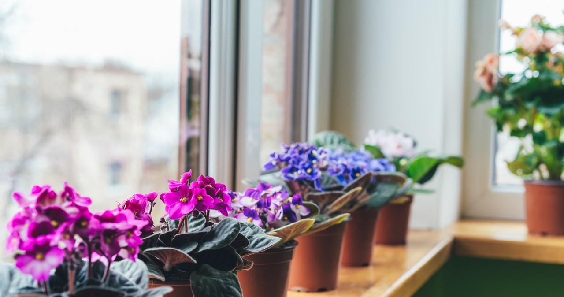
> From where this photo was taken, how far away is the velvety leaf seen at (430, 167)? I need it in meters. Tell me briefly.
About 1.768 metres.
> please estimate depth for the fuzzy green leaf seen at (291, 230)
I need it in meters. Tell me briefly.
Its depth is about 1.137 metres.
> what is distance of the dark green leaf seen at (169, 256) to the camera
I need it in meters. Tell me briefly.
0.955 metres.
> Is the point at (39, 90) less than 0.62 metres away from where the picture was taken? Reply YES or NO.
NO
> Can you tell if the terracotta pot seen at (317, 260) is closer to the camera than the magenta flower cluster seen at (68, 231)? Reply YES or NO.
NO
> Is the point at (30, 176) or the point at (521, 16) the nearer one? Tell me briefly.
Should be the point at (30, 176).
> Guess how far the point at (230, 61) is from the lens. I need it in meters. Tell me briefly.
Around 1.520 metres.
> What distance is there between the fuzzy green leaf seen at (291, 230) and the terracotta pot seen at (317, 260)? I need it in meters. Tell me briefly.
The distance is about 0.213 metres.
